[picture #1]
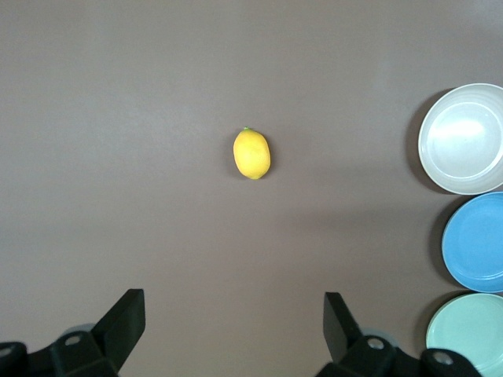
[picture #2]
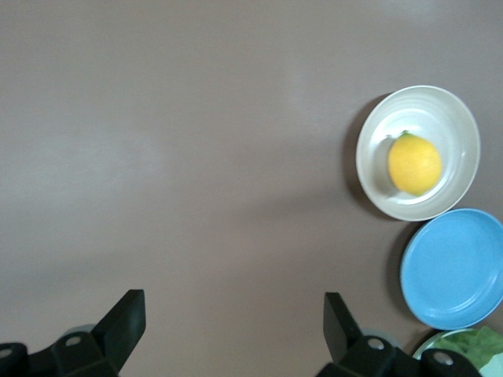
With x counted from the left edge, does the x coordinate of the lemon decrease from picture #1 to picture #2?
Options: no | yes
no
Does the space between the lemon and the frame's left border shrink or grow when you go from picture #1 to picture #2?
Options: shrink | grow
grow
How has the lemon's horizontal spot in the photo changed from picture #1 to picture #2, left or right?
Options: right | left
right
